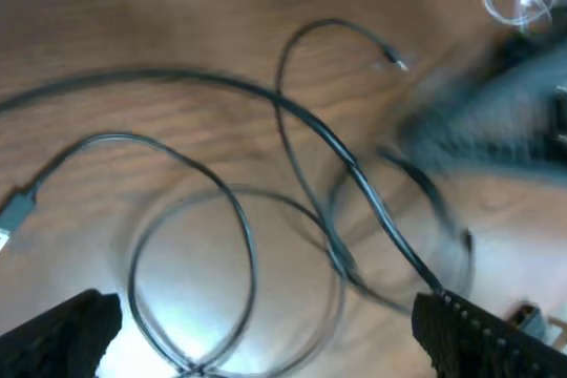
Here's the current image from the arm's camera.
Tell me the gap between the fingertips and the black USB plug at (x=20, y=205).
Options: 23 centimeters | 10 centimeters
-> 23 centimeters
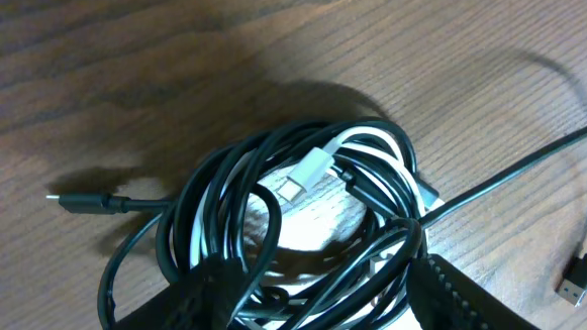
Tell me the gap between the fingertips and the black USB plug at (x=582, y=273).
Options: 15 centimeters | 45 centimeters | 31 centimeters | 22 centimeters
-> 22 centimeters
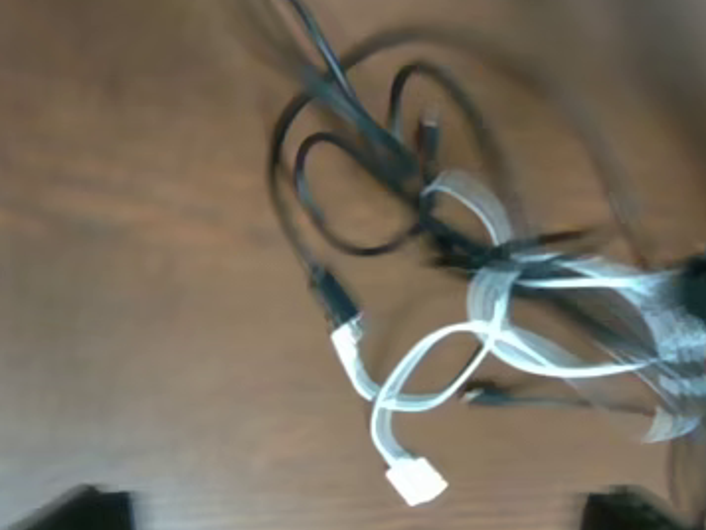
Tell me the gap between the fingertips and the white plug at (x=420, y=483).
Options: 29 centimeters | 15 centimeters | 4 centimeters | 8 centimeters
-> 29 centimeters
